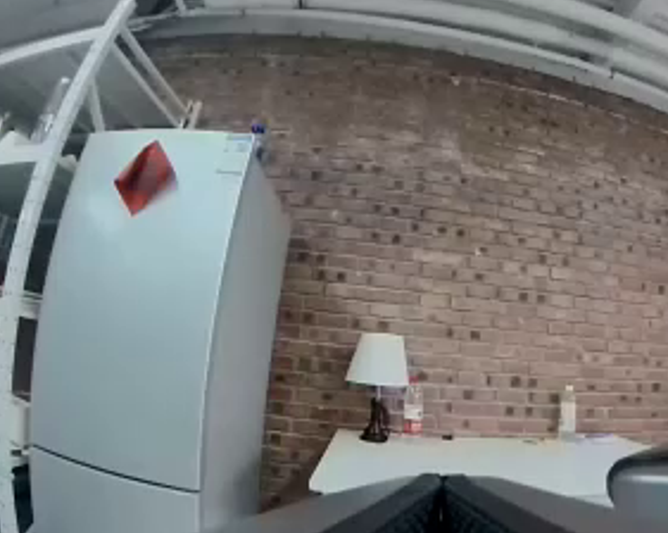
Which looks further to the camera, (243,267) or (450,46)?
(450,46)

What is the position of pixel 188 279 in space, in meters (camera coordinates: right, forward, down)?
(-0.330, 0.826, 0.026)

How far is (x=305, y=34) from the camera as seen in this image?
173.2 cm

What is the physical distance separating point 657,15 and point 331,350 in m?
2.36

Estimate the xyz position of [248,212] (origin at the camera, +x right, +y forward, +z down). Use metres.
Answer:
(-0.219, 0.940, -0.136)

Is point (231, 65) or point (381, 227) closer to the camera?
point (381, 227)

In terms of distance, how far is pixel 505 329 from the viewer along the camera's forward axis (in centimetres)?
128.7

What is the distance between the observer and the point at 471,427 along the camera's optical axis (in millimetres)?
1213

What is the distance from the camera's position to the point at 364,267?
140.8 centimetres

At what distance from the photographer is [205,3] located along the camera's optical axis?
1.53 metres

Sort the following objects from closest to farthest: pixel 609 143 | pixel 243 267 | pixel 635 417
pixel 243 267
pixel 635 417
pixel 609 143

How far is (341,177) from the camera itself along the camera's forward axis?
1508 millimetres

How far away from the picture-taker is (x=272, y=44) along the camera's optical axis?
173.5 cm

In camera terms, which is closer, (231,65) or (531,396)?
(531,396)

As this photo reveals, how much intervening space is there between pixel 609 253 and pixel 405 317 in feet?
3.25

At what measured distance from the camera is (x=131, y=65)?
3.934ft

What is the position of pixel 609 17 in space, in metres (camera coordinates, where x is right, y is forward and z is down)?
(1.118, 1.121, -1.149)

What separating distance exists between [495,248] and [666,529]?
146.0 cm

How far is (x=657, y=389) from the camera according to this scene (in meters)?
1.13

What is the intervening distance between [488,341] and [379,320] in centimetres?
44.1

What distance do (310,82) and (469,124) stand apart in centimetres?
76.5

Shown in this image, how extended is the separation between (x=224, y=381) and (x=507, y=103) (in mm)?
1666

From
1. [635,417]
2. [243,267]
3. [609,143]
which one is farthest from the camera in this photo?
[609,143]
